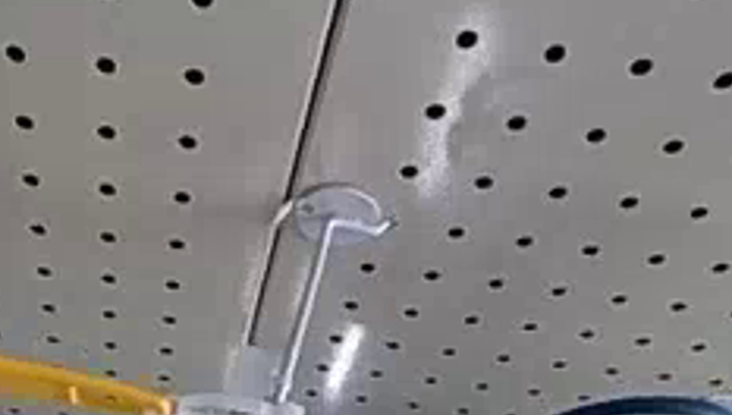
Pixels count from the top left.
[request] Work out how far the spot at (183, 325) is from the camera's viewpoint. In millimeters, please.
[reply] 321 mm
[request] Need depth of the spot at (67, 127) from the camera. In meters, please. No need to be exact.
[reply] 0.23 m
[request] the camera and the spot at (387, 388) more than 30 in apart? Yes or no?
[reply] No
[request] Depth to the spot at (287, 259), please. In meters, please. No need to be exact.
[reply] 0.29 m
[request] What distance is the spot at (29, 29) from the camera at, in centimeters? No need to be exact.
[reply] 20 cm
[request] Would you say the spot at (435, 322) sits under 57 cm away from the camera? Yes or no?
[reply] Yes
